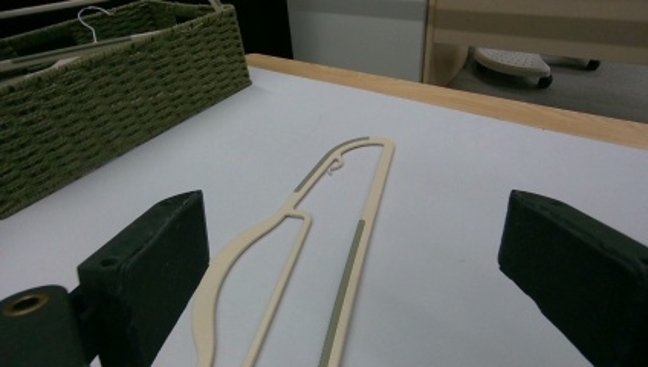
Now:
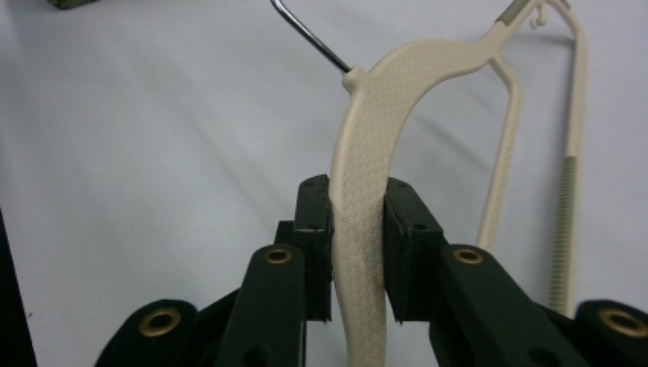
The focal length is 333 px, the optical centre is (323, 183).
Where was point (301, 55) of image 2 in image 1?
hidden
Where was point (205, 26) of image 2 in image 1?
[111, 204]
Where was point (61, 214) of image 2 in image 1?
out of view
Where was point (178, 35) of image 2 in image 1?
[91, 215]
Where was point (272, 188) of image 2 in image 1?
hidden
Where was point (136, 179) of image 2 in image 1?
hidden
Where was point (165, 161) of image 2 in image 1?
hidden
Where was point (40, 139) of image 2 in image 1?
out of view
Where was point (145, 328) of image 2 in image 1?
on the gripper
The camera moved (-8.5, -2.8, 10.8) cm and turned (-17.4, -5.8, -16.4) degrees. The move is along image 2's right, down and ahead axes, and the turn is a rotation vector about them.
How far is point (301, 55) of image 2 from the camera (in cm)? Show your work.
Same point in image 1: hidden, so can't triangulate
Depth by eye ≈ 23.0 cm
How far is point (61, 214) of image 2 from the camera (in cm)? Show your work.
Same point in image 1: out of view, so can't triangulate
Depth by eye ≈ 16.2 cm
